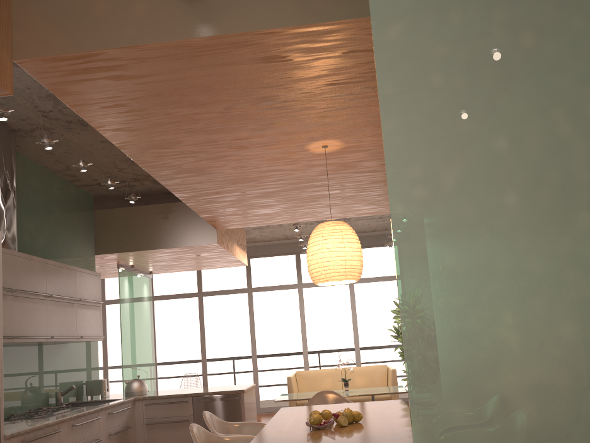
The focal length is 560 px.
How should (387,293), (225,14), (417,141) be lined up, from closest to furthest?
1. (417,141)
2. (225,14)
3. (387,293)

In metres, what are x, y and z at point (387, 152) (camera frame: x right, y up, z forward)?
(0.23, 0.17, 1.38)

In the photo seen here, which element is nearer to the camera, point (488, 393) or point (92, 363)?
point (488, 393)

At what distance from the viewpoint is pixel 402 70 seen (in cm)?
142

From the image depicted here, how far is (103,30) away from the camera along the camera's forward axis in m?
2.72

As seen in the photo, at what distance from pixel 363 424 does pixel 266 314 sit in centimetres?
766

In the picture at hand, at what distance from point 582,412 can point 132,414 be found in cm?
537

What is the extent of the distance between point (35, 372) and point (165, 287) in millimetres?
6007

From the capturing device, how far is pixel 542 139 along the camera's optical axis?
1355 mm

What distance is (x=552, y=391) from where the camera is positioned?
4.05 feet

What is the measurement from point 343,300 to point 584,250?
32.0 feet

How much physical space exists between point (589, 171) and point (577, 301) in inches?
12.2

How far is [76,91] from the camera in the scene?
10.1ft

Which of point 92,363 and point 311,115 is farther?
point 92,363

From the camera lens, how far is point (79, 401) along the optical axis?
5.93 m

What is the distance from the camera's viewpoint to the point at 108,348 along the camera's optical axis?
11.1 m

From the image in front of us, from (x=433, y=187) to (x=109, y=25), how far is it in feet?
6.59

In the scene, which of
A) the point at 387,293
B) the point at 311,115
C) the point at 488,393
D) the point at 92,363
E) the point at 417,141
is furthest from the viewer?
the point at 387,293

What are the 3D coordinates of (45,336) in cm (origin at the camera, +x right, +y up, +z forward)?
(-221, -101, 485)

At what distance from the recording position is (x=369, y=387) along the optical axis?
9309mm

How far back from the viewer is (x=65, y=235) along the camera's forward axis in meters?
6.25

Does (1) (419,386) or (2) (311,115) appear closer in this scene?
(1) (419,386)

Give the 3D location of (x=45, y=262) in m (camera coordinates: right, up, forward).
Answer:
(-2.26, -0.37, 5.02)
